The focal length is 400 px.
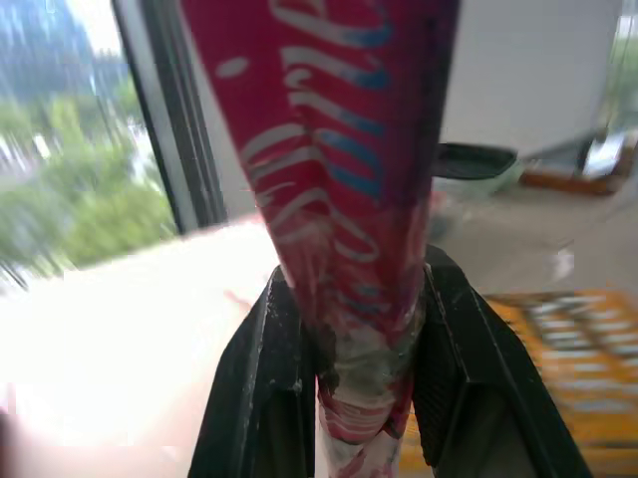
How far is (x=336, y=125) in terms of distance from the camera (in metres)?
0.06

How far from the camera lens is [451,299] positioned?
0.07 m

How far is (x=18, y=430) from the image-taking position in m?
0.27

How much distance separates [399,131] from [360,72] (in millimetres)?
10

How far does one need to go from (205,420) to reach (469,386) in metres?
0.04

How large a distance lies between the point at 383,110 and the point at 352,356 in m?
0.04

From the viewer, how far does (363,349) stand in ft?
0.21

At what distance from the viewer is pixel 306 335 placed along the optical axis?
65 mm

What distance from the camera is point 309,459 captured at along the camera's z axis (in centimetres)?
6.4

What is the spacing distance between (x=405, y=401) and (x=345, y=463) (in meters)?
0.03

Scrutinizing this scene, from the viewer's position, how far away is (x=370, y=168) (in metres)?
0.06

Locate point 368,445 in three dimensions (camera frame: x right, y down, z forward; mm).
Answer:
(10, 43, 83)

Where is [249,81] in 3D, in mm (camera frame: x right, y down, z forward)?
(-10, -23, 57)

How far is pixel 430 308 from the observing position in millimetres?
67

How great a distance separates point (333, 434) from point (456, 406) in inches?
1.29

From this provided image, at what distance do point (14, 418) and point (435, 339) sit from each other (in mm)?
337

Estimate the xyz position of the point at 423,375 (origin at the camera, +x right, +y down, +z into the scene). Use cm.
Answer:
(1.9, 2.4, 7.0)

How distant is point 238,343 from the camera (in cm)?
6.4
